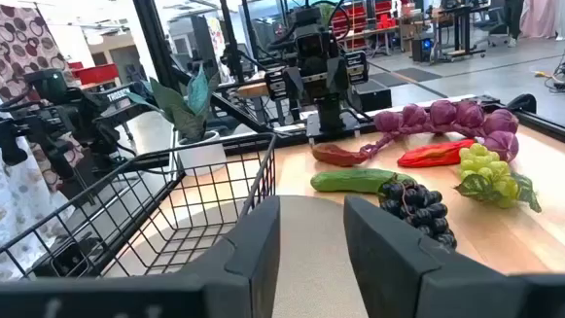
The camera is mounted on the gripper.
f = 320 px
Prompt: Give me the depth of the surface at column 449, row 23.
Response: about 525.5 centimeters

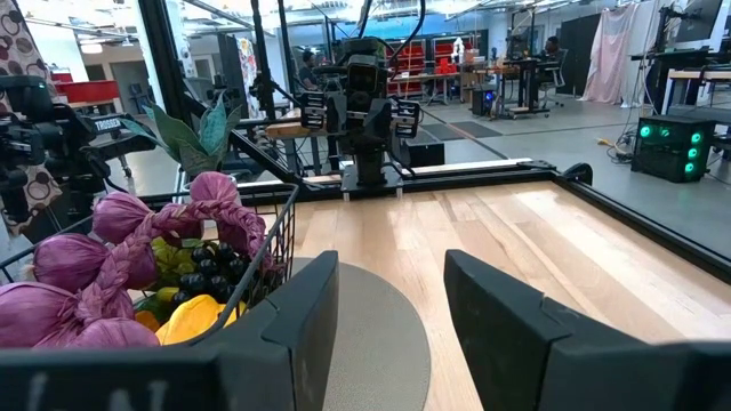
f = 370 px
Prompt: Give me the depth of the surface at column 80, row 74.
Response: about 421.4 centimeters

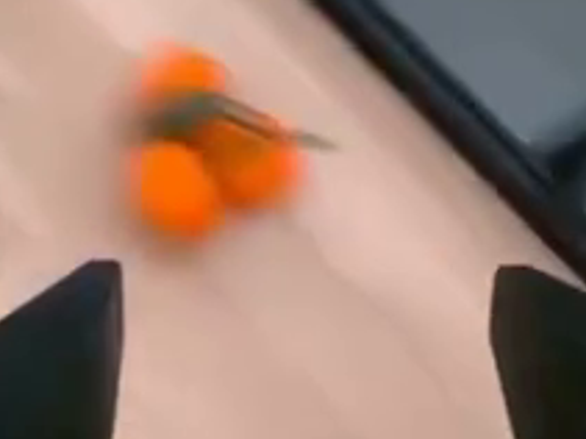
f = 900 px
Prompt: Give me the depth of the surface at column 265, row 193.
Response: about 40.7 centimeters

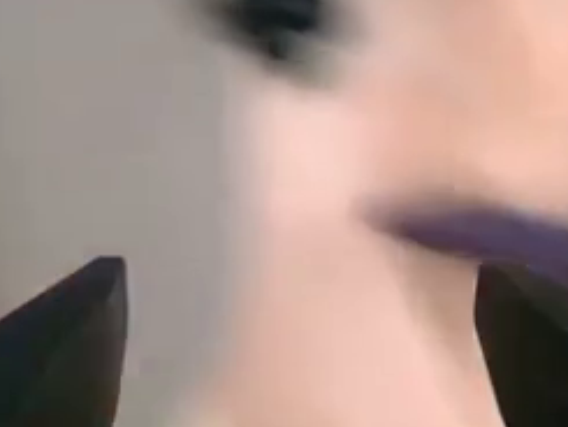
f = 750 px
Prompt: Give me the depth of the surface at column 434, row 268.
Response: about 26.9 centimeters

